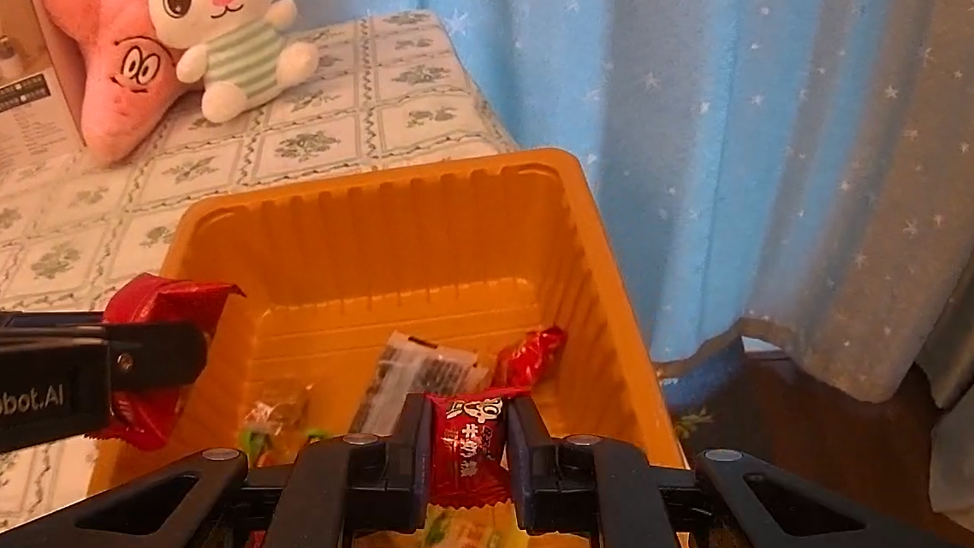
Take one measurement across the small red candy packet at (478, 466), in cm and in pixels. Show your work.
Physical size ≈ 2.5 cm
Opposite edges: (478, 394), (479, 508)
Size in the image = √((479 − 478)² + (508 − 394)²) = 114 px
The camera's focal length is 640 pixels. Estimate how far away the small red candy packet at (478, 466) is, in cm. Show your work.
Distance from the camera = focal length × physical size / size in the image = 640 × 2.5 / 114 = 14.0 cm
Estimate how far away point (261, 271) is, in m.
0.351
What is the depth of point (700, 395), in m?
1.184
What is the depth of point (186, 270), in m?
0.306
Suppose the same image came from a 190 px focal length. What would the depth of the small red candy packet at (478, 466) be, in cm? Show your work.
Distance from the camera = focal length × physical size / size in the image = 190 × 2.5 / 114 = 4.2 cm
